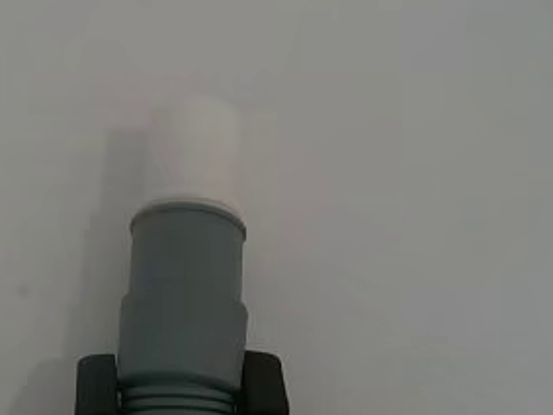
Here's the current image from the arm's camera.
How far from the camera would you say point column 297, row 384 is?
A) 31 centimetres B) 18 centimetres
B
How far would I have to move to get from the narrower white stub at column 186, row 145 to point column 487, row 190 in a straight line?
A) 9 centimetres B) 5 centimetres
A
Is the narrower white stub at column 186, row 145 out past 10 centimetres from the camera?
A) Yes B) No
A
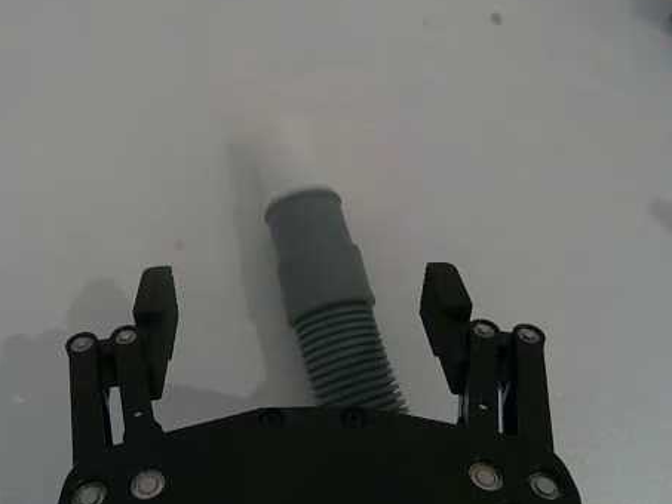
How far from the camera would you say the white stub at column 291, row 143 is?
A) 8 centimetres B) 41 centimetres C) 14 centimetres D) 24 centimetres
D
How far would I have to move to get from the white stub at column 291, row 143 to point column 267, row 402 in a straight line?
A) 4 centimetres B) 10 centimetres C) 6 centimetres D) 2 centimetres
B
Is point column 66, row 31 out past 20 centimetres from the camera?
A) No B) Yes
B
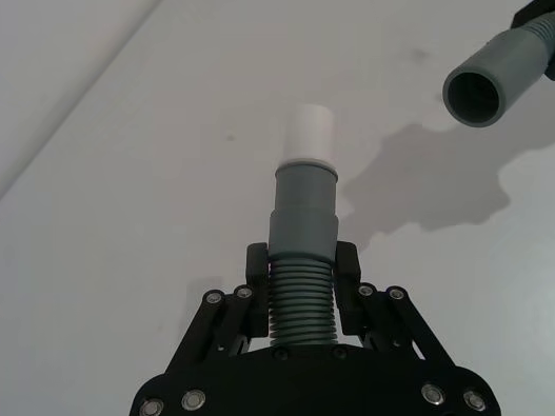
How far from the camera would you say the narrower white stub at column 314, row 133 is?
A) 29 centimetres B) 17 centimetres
B
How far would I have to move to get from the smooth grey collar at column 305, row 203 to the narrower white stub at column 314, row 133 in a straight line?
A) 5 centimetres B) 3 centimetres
B
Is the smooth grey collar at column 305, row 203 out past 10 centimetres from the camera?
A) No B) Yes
B
